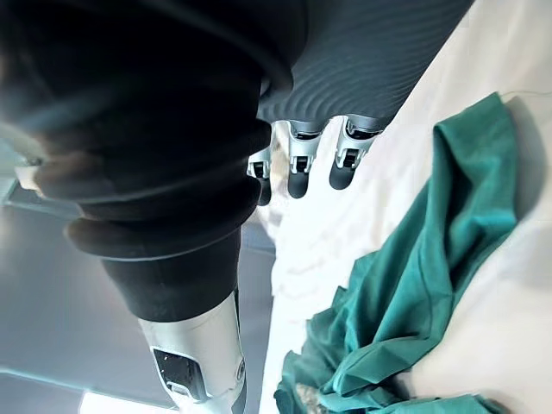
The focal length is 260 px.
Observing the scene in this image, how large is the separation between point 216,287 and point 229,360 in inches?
1.24

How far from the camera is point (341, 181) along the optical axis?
0.549ft

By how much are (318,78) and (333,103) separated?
16 millimetres

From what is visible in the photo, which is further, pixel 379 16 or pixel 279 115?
pixel 279 115

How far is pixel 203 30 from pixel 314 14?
0.03 metres

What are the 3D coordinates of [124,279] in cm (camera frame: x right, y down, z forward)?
(-3.6, 1.6, 6.4)

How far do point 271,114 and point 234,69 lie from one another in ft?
0.16

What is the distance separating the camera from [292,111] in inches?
3.89

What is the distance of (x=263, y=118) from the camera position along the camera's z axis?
0.09 metres

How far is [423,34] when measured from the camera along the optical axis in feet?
0.22

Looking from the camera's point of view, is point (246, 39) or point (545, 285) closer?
point (246, 39)

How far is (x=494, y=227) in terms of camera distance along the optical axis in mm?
139

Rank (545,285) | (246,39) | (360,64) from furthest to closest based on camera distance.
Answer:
1. (545,285)
2. (360,64)
3. (246,39)

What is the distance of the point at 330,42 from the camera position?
0.07 m

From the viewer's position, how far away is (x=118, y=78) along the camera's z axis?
0.04 meters

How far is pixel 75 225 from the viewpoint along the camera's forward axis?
2.46 inches

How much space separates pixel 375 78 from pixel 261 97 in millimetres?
42

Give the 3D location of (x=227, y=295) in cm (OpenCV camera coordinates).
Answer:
(-1.3, 2.4, 7.9)

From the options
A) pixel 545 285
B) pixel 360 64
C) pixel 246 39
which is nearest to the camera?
pixel 246 39

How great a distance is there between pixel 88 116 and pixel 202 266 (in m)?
0.04

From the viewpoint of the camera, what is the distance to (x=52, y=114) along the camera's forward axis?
46 millimetres

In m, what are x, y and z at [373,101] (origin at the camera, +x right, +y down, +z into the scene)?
(0.038, -0.042, 0.095)
